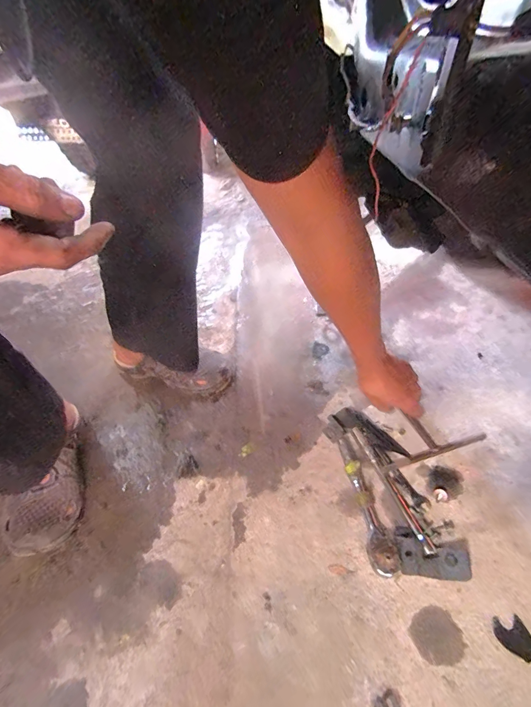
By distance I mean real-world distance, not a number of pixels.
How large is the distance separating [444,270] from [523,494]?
63.5 centimetres

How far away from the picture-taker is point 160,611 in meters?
0.381

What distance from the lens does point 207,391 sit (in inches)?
24.87

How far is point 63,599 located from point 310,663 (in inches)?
12.30

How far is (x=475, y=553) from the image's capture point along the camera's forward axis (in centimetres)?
38.9

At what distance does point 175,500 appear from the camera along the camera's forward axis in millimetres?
488

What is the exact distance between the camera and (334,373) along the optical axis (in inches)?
25.48

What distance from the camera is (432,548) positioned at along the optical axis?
0.389m

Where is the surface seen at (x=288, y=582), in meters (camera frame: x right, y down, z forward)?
(0.028, 0.282, 0.384)

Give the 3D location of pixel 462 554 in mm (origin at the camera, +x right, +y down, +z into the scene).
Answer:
(238, 245, 377)

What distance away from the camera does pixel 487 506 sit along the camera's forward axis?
1.418ft

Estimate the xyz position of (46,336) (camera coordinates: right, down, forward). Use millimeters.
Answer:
(-538, -37, 845)

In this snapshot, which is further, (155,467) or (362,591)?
(155,467)

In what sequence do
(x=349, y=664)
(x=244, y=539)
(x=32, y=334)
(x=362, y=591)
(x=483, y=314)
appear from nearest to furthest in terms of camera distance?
1. (x=349, y=664)
2. (x=362, y=591)
3. (x=244, y=539)
4. (x=483, y=314)
5. (x=32, y=334)

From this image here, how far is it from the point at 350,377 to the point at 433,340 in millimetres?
212

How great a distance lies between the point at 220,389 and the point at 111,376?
0.847ft

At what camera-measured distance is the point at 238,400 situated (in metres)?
0.612

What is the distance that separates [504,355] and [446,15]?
0.647m

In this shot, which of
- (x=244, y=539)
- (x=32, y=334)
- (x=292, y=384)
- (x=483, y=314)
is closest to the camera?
(x=244, y=539)

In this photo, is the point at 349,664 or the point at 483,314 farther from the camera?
the point at 483,314

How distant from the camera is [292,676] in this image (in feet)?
1.058

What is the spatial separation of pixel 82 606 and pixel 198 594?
0.476ft

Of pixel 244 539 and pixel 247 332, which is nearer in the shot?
pixel 244 539
